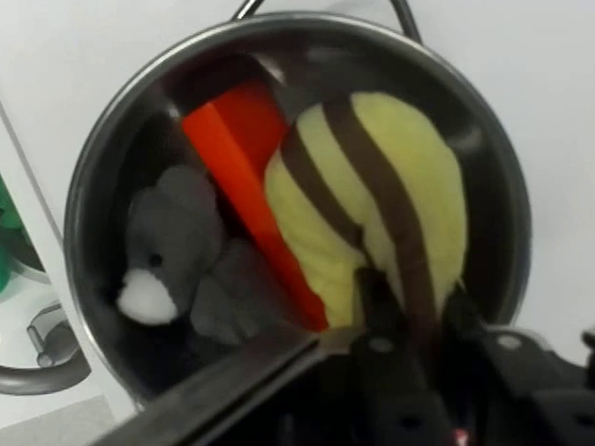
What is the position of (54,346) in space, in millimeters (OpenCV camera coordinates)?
(-215, 109, 607)

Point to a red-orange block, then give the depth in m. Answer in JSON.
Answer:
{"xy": [238, 176], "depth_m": 0.193}

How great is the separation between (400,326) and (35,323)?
0.548 meters

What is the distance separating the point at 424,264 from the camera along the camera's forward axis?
0.152m

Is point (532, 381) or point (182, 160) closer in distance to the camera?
point (532, 381)

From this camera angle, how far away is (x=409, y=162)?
0.520 ft

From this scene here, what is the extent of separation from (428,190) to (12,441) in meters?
1.179

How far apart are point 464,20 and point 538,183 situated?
5.9 cm

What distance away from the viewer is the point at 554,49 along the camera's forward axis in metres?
0.225

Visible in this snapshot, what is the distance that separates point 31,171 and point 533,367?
17.9 cm

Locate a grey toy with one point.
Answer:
(174, 227)

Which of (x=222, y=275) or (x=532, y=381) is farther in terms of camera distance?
(x=222, y=275)

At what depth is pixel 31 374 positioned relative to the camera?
483 mm

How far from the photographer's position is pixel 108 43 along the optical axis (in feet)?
0.743

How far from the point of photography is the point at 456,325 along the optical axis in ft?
0.461

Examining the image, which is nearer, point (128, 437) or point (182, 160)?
point (128, 437)

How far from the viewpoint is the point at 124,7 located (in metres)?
0.224

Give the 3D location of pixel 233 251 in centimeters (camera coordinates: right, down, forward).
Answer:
(-1.9, 0.8, 20.0)

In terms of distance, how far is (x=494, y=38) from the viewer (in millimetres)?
225
